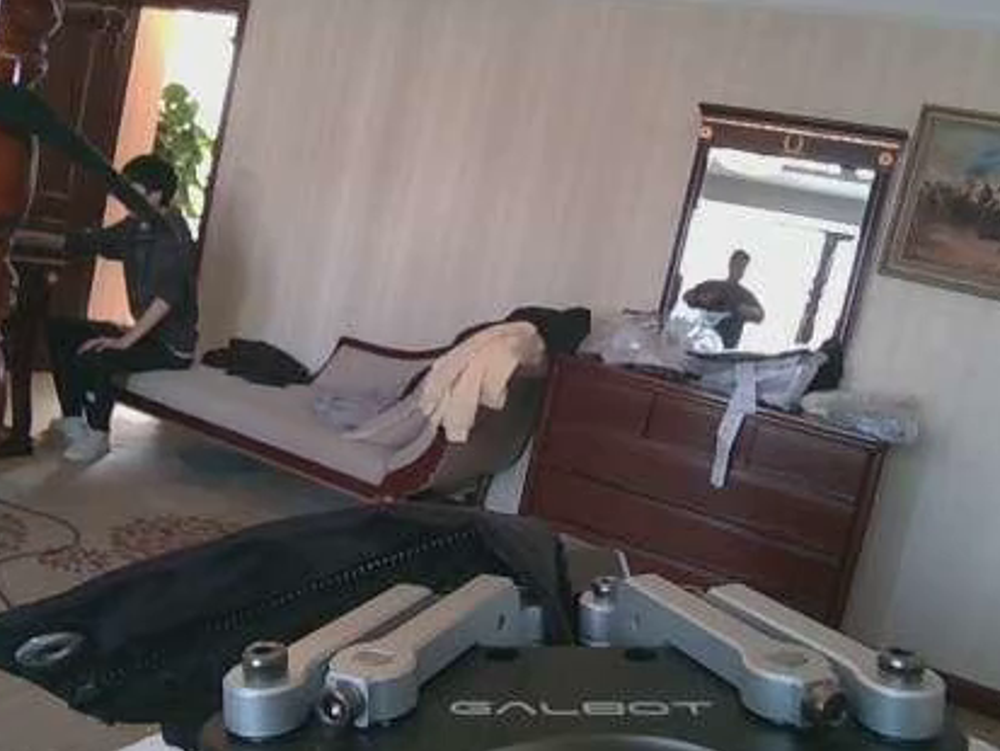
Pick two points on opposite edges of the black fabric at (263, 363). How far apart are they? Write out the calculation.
Physical size ≈ 46.9 cm
Edges: (214, 351), (310, 375)
Size in the image = √((310 − 214)² + (375 − 351)²) = 99 px
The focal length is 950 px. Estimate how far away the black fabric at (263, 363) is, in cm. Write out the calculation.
Distance from the camera = focal length × physical size ÷ size in the image = 950 × 46.9 ÷ 99 = 450.1 cm
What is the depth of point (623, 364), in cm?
338.2
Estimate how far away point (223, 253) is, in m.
4.76
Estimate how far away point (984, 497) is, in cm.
328.4
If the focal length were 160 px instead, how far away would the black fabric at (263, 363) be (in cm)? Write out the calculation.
Distance from the camera = focal length × physical size ÷ size in the image = 160 × 46.9 ÷ 99 = 75.8 cm
